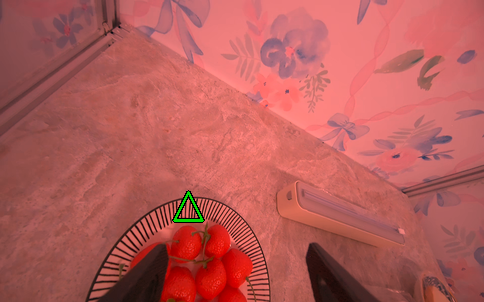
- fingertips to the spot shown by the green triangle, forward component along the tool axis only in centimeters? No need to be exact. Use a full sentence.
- In the gripper's forward direction, the gap from the tips to the spot shown by the green triangle measures 11 cm.
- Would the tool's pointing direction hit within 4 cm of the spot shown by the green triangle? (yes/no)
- No
